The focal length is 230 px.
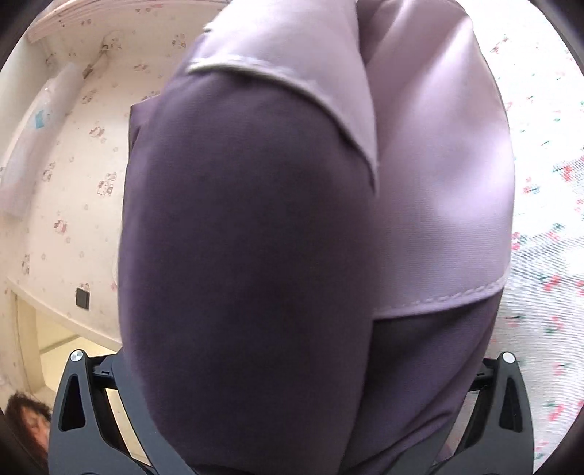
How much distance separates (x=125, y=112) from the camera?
854 mm

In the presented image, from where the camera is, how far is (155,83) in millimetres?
929

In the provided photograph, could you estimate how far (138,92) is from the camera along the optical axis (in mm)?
887

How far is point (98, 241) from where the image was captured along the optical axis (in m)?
0.78

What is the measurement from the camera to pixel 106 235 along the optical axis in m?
0.80
